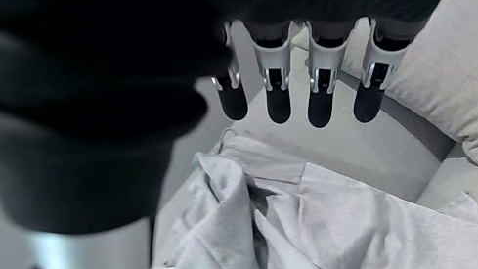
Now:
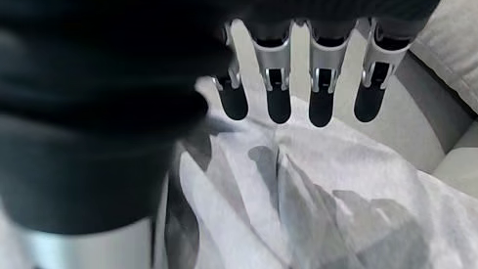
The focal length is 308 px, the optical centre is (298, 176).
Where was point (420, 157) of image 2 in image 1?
[418, 167]
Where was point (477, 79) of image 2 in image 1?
[437, 115]
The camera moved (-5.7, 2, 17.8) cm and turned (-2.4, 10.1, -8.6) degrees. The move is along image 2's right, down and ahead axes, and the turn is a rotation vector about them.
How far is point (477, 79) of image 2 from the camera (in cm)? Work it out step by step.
Match in image 1: (437, 115)
Lens distortion: small
Without the rotation = (437, 115) rotated by (2.4, -10.1, 8.6) degrees = (385, 122)
Parallax in x = 385 − 477 = -92 px
Pixels from centre = 385 − 298 = 87 px
Depth = (focal length × move right − pixels from centre × move ahead) / parallax = (308 × (-5.7) − 87 × 17.8) / (-92) = (-1755.6 − 1548.6) / (-92) = -3304.2 / (-92) = 35.9 cm
